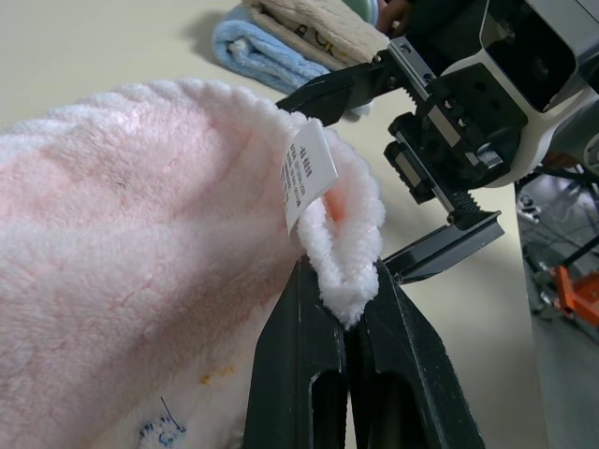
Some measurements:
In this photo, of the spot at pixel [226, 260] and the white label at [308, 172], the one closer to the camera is the white label at [308, 172].
